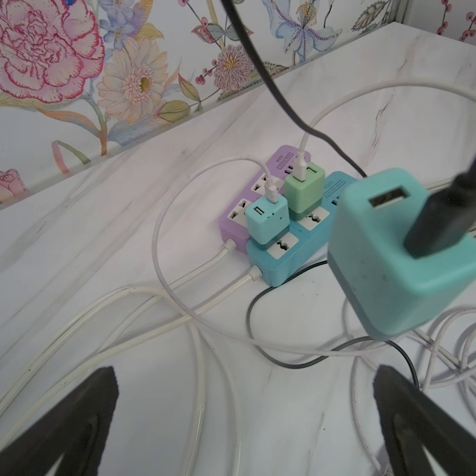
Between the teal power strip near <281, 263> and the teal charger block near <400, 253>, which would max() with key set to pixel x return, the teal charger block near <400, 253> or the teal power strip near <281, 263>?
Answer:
the teal charger block
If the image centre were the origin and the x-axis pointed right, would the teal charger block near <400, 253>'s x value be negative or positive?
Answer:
positive
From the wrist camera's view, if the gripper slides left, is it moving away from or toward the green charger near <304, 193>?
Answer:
away from
